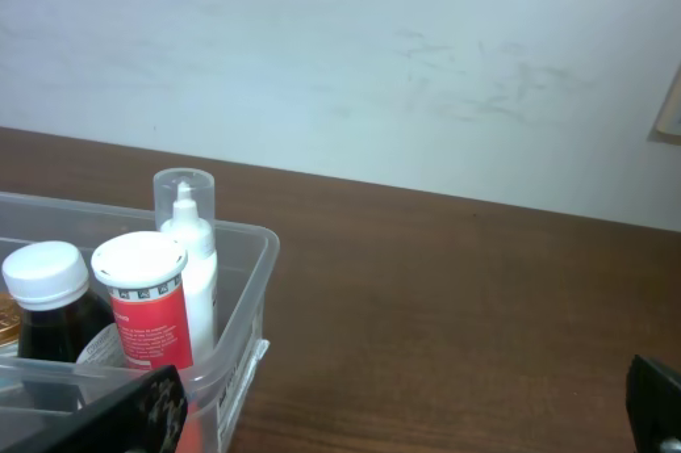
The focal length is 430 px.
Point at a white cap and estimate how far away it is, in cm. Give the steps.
Location: (45, 272)
Edges: (35, 244), (57, 308)
Apparent size = √((57 − 35)² + (308 − 244)²) = 68 px
Actual size ≈ 3.2 cm
Depth = focal length × actual size / apparent size = 430 × 3.2 / 68 = 20.2 cm
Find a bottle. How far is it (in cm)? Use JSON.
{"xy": [188, 227], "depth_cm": 22.5}
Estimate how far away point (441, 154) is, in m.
0.61
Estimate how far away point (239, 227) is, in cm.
27.2
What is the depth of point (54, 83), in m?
0.58
